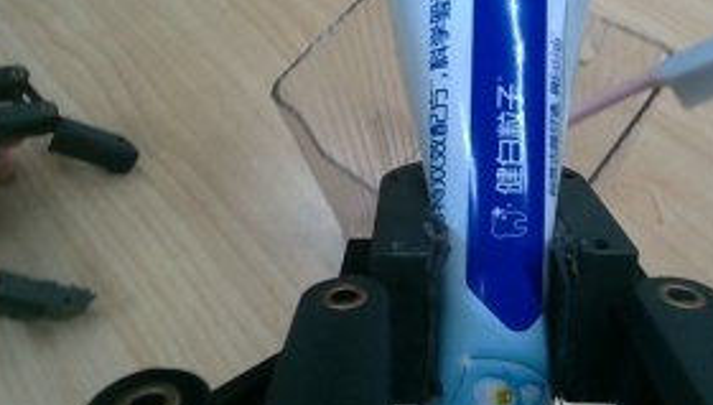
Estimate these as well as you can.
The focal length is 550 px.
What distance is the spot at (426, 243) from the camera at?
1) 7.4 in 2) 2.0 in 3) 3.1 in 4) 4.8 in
3)
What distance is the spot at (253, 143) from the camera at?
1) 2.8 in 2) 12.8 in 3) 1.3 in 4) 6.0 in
2)
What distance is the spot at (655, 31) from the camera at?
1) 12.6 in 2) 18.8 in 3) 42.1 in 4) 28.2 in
1)
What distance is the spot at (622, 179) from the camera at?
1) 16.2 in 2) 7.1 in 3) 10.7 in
3)
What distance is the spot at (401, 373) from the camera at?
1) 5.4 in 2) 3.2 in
2)
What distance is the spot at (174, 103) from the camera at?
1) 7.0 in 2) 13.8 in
2)
